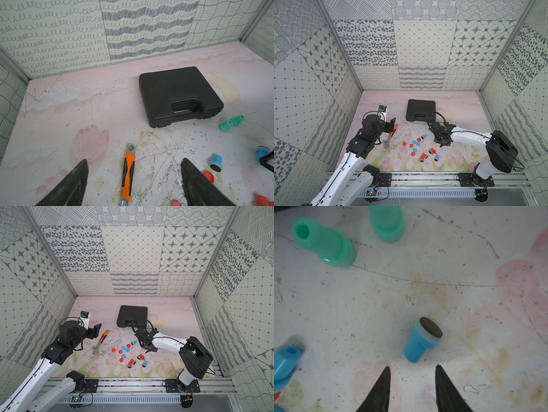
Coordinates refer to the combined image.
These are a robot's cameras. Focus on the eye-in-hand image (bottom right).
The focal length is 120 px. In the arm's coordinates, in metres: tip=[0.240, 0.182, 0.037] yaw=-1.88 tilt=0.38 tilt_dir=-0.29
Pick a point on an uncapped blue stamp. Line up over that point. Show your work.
Uncapped blue stamp: pixel (422, 340)
Where the gripper would land: (412, 366)
Gap right in the image ≈ 0.008 m
Gap up in the image ≈ 0.026 m
Image right, in the arm's axes = (cos(yaw), sin(yaw)) = (cos(-1.88), sin(-1.88)) = (-0.304, -0.953)
Image up, in the arm's axes = (-sin(yaw), cos(yaw)) = (0.953, -0.304)
Move = gap right * image right + gap up * image up = 0.008 * (-0.304, -0.953) + 0.026 * (0.953, -0.304) = (0.022, -0.016) m
Goal = tip + move = (0.240, 0.182) + (0.022, -0.016) = (0.262, 0.166) m
Length of the move = sqrt(0.022^2 + (-0.016)^2) = 0.027 m
Lined up before the move (within 0.02 m)? 0.027 >= 0.02, so no
